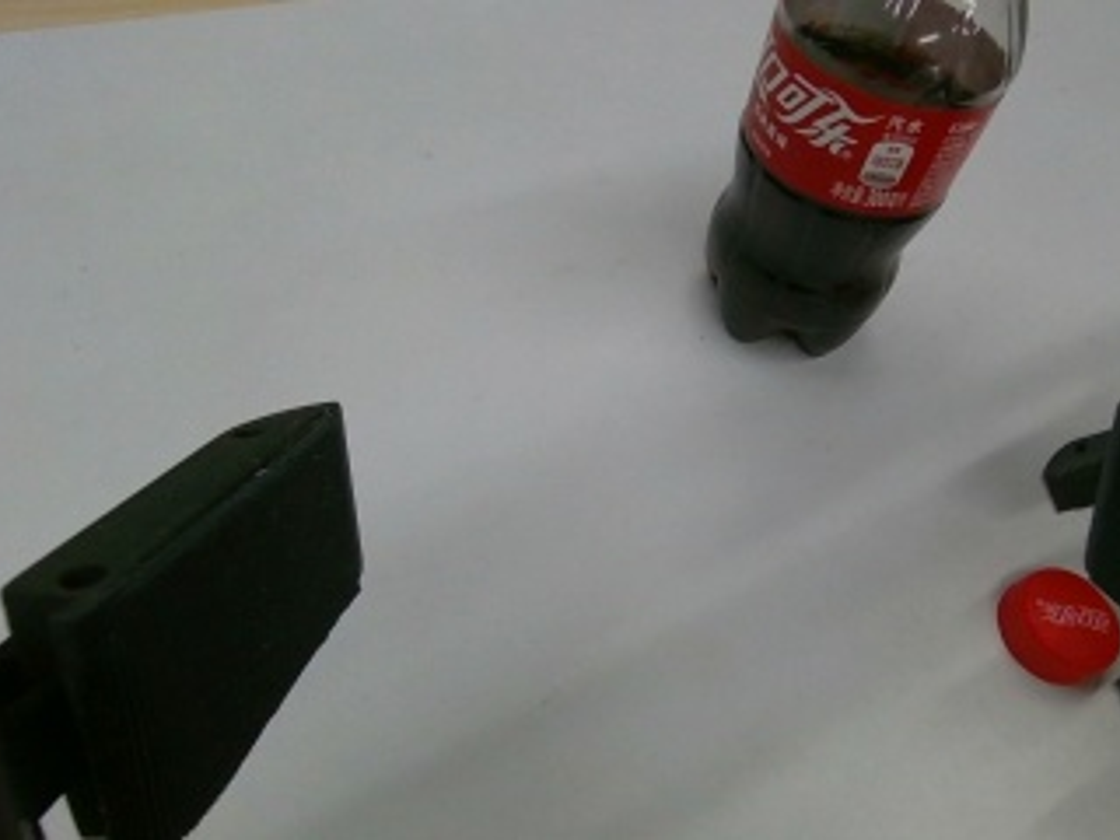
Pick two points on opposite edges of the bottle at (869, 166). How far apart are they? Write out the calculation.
Actual span: about 5.7 cm
Edge pixels: (742, 128), (946, 190)
Span in pixels = sqrt((946 - 742)^2 + (190 - 128)^2) = 213 px
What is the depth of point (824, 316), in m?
0.23
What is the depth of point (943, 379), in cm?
26.1
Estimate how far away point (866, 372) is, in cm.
25.7
